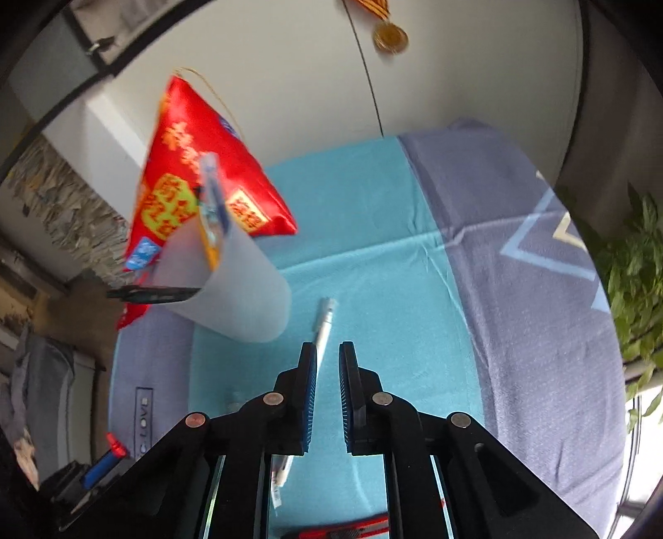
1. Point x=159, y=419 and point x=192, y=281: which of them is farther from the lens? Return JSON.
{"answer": "point x=159, y=419"}
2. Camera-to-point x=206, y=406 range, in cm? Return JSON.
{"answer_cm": 19.3}
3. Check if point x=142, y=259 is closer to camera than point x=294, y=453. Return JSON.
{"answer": false}
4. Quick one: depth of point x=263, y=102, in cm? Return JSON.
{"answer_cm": 40.8}
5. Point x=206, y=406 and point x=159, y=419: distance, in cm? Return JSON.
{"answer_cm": 7.5}
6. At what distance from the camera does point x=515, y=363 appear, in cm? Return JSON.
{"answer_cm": 13.8}
